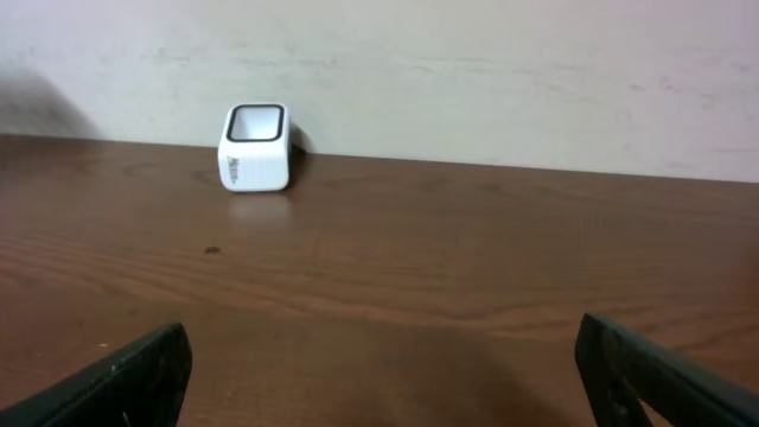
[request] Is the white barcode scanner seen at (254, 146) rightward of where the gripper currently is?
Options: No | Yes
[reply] No
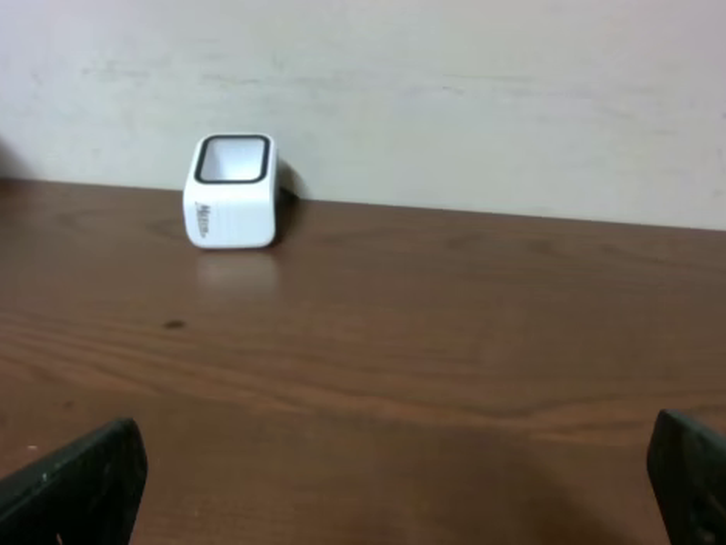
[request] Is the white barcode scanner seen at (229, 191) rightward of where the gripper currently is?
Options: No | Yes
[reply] No
